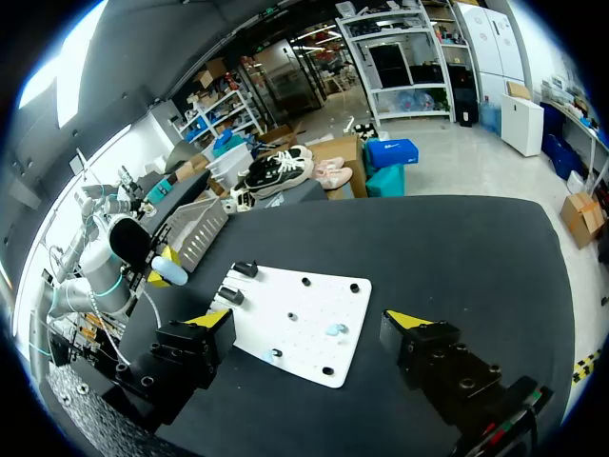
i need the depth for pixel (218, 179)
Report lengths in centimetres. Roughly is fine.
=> 172
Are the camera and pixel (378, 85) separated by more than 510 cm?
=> Nope
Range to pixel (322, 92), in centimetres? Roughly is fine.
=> 422
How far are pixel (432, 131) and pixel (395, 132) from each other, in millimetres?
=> 507
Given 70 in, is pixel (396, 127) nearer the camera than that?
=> Nope
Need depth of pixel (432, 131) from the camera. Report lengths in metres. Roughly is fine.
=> 1.91
